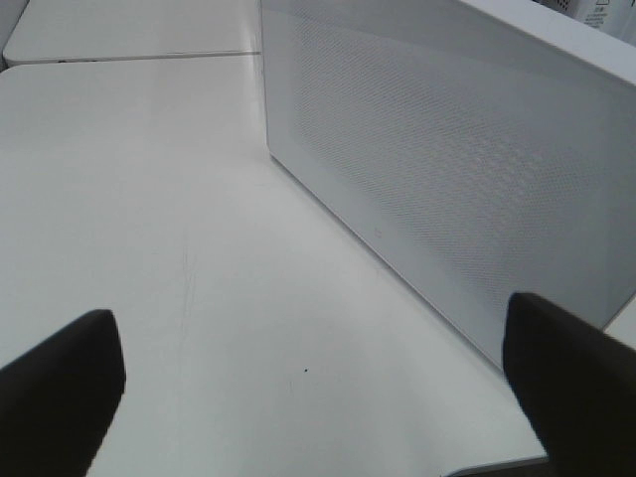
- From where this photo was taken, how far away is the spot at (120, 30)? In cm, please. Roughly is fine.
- Roughly 75 cm.
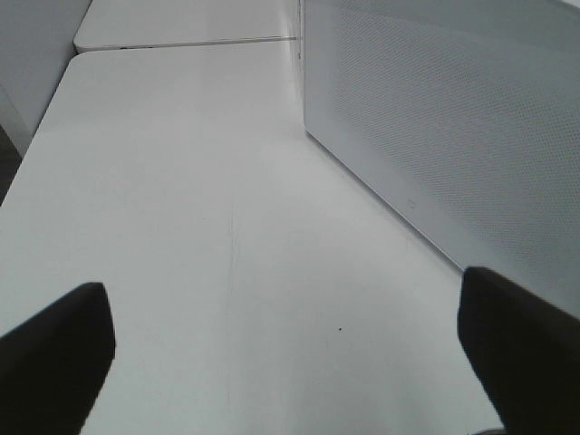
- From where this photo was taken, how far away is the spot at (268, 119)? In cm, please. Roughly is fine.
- Roughly 58 cm.
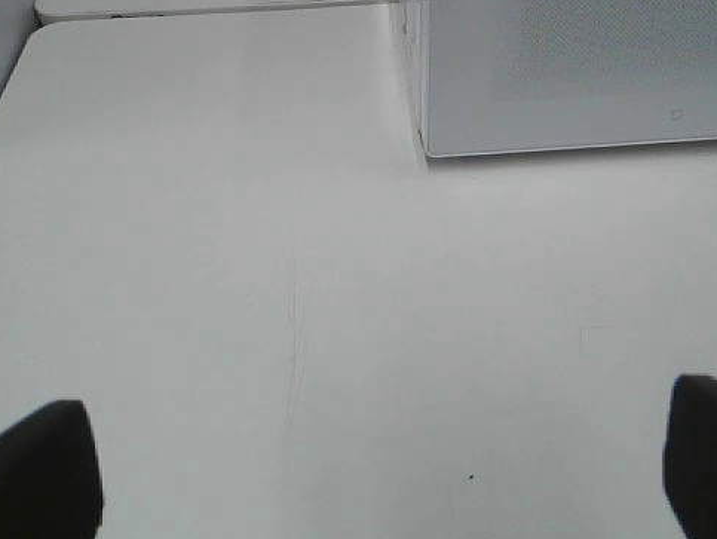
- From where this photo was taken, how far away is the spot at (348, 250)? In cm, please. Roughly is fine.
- Roughly 50 cm.
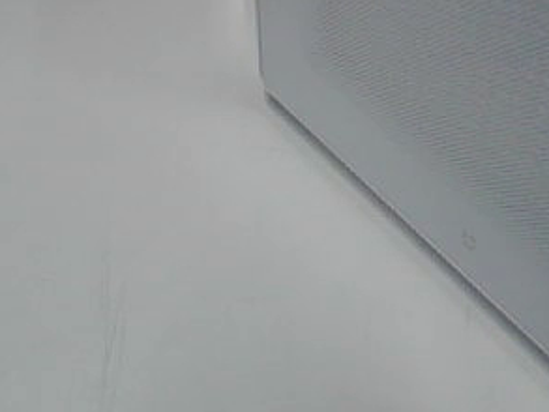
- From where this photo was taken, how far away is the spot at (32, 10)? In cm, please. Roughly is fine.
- Roughly 63 cm.
